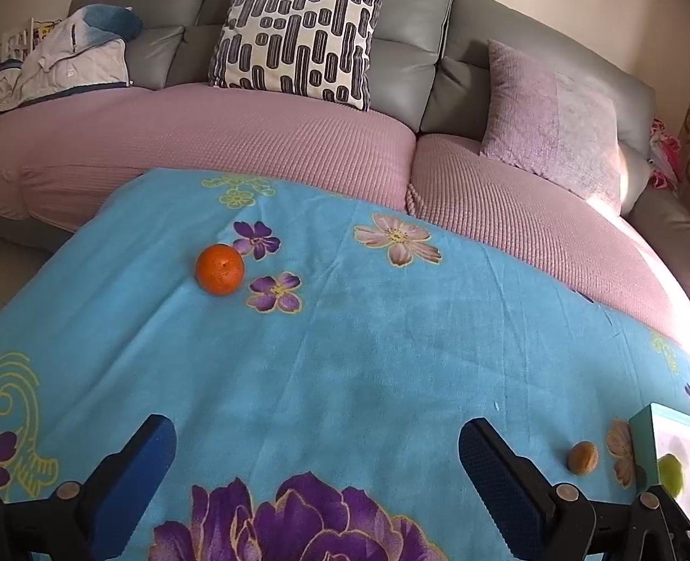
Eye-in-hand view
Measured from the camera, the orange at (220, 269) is 22.5 cm away.
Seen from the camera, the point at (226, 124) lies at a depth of 50.4 cm.
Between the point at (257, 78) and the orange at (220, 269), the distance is 64.2 cm.
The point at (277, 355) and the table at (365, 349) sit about 5.9 cm from each other.
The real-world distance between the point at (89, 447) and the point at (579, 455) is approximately 31.8 cm.
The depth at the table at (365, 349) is 22.8 cm.
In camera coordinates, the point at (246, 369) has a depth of 19.5 cm.
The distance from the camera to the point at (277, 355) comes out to 20.8 cm.
